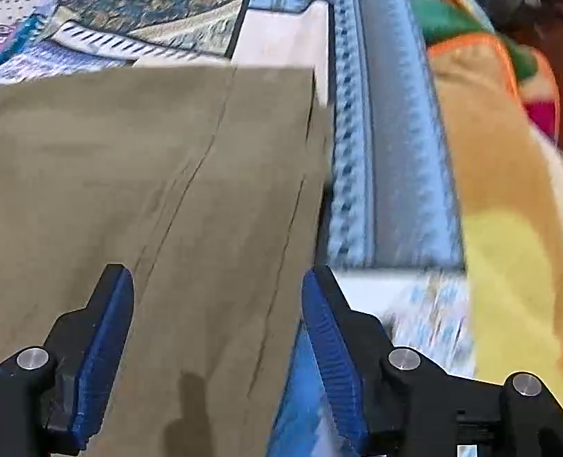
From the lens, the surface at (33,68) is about 290 mm away.
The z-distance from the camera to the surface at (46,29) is 368 mm.
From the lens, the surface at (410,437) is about 63 mm away.
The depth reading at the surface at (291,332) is 206 mm.
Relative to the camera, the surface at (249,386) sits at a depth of 184 mm.
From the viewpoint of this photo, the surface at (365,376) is 80 mm away.
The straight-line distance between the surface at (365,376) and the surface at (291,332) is 129 mm.
